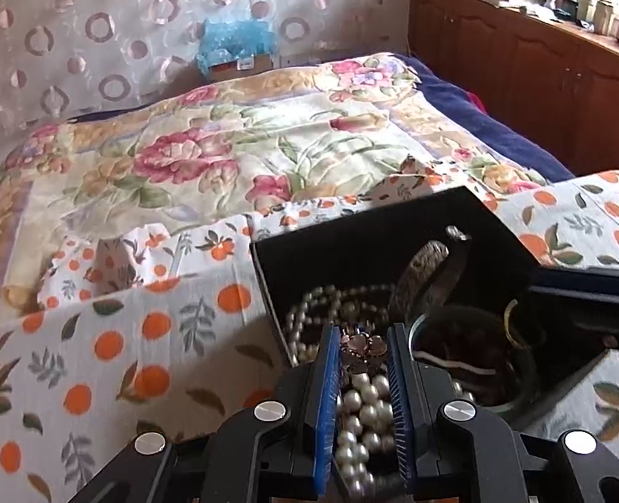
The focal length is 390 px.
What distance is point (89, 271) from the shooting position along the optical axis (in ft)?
1.886

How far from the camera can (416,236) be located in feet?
0.706

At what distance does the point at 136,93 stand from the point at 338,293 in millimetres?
1896

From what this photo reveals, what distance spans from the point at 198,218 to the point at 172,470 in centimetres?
70.2

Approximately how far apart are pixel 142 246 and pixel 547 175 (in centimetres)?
84.7

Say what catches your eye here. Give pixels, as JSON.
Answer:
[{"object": "pearl string", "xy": [362, 417]}]

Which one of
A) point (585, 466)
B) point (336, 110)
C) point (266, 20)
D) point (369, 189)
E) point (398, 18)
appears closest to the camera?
point (585, 466)

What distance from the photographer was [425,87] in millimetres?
1140

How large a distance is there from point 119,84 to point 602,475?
2051 mm

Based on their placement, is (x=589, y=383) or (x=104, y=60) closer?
(x=589, y=383)

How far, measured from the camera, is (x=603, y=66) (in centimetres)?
92.5

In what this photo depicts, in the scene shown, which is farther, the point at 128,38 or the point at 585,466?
the point at 128,38

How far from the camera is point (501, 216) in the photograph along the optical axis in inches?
10.69

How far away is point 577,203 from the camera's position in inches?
10.96

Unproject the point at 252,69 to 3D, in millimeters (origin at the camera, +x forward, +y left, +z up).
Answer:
(1601, 271, 797)

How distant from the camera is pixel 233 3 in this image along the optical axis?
1.597 metres

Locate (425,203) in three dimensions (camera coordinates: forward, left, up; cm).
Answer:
(20.6, -6.2, 2.6)

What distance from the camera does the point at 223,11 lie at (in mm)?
1611
